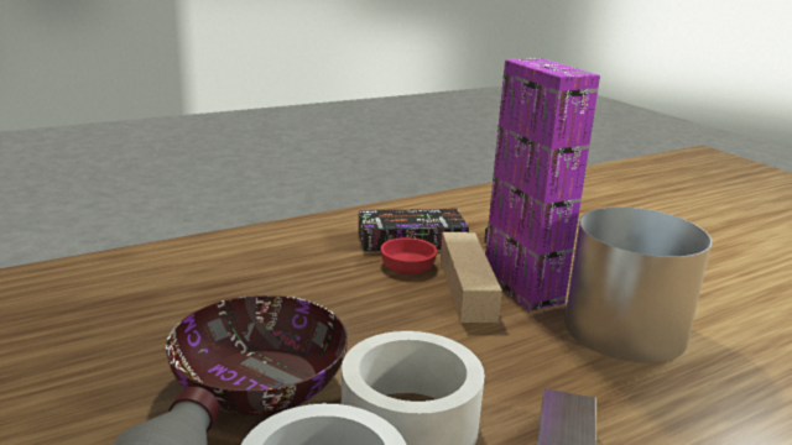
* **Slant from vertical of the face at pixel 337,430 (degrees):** 0 deg
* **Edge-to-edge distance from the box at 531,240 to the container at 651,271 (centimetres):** 0.9 cm
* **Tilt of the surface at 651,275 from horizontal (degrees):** 90 deg
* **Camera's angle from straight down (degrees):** 68 deg
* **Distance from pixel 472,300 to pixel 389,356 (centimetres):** 13.6 cm
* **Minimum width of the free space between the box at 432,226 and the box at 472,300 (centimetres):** 2.8 cm
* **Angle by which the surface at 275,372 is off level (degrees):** 0 deg
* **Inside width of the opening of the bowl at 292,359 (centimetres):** 13.2 cm
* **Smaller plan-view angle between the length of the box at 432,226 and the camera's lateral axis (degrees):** 9 deg
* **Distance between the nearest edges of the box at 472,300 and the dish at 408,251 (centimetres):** 0.7 cm
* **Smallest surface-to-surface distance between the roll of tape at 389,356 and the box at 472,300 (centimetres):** 10.5 cm
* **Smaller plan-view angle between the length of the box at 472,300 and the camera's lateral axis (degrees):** 85 deg
